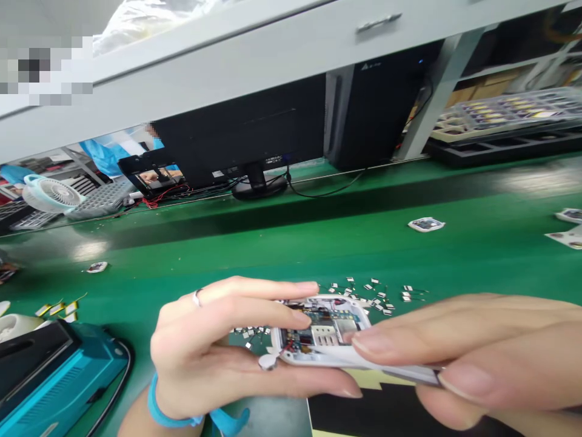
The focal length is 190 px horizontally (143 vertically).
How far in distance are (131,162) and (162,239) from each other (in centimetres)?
37.3

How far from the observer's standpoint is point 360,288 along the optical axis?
359mm

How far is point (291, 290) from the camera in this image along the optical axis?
4.00 inches

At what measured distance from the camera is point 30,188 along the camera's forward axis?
47.9cm

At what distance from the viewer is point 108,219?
0.585m

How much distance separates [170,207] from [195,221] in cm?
17.1

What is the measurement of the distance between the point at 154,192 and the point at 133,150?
2.382 feet

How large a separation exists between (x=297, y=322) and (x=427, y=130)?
76.5 centimetres

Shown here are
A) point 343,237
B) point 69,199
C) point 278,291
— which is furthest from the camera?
point 69,199

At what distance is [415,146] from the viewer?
2.261ft

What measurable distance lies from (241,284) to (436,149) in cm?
81.8

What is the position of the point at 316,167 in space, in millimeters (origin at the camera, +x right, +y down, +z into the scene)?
(78, -232, 716)

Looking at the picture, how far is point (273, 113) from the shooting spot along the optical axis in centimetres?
50.2

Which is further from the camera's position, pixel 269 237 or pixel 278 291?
pixel 269 237

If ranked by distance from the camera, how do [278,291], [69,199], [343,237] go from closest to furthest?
[278,291] < [343,237] < [69,199]

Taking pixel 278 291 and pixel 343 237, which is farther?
pixel 343 237

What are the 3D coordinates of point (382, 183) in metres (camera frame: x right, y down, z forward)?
(0.237, -0.127, 0.630)

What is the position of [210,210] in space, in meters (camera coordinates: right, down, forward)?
(-0.268, -0.036, 0.594)

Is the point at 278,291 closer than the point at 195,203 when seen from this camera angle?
Yes

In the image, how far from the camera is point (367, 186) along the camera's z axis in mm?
626

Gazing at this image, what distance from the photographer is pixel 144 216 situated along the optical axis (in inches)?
22.84

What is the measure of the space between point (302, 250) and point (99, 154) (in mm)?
1405

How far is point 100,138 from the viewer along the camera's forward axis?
2.825ft
